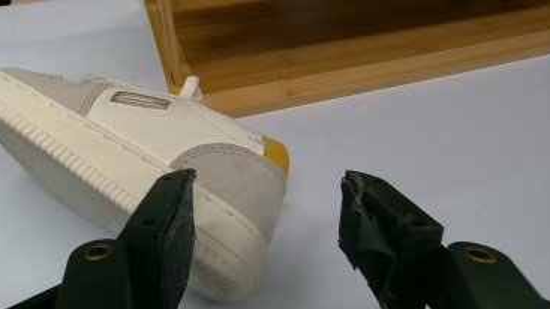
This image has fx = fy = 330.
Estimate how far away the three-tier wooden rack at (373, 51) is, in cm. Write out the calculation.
Real size ≈ 30.6 cm
Edges: (161, 58), (526, 58)
Size in pixels = 526 − 161 = 365 px
Distance = focal length × real size / size in pixels = 330 × 30.6 / 365 = 27.7 cm
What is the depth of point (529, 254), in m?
0.165
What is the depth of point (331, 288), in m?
0.153
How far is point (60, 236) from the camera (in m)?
0.166
